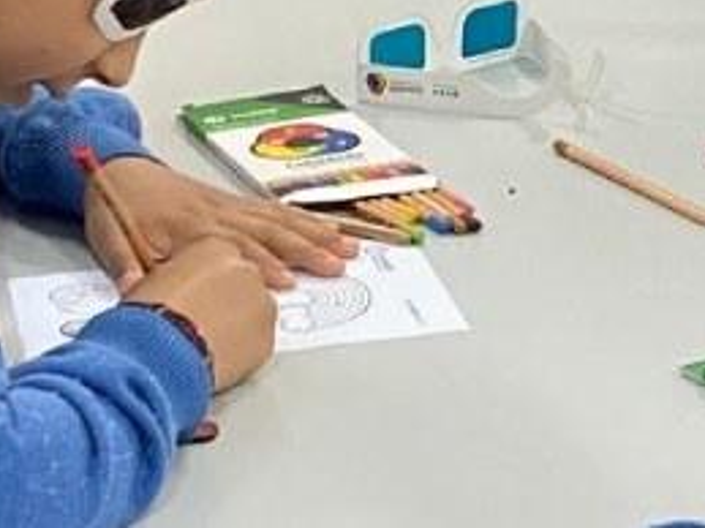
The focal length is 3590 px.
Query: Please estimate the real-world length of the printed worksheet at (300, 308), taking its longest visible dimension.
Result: Roughly 0.21 metres
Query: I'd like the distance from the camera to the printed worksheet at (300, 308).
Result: Roughly 1.66 metres
